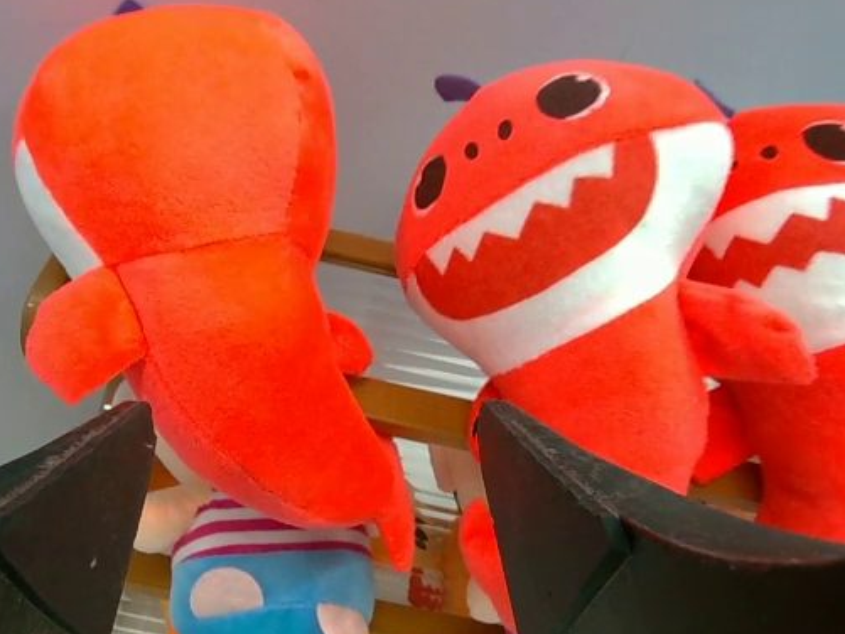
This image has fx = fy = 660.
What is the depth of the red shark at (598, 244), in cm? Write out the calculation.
Actual size ≈ 12.6 cm
Endpoints: (471, 100), (713, 375)
Size in pixels = √((713 − 471)² + (375 − 100)²) = 366 px
Depth = focal length × actual size / size in pixels = 660 × 12.6 / 366 = 22.7 cm
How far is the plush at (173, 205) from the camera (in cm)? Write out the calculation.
Actual size ≈ 16.3 cm
Endpoints: (134, 10), (233, 498)
Size in pixels = √((233 − 134)² + (498 − 10)²) = 498 px
Depth = focal length × actual size / size in pixels = 660 × 16.3 / 498 = 21.6 cm
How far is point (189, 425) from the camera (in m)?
0.202
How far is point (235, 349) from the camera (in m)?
0.203
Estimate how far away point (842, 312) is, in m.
0.218
